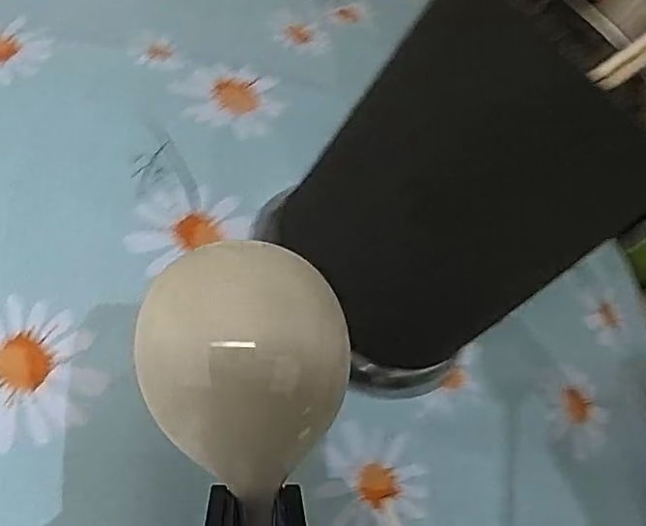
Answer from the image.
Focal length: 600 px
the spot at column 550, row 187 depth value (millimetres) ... 169
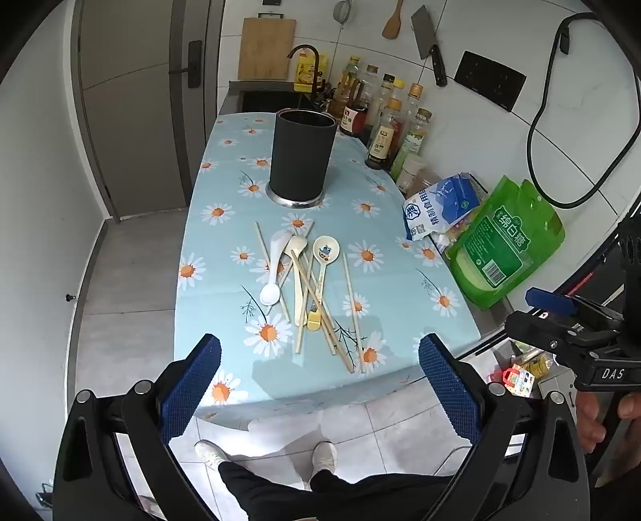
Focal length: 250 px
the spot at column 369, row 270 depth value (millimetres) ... 395
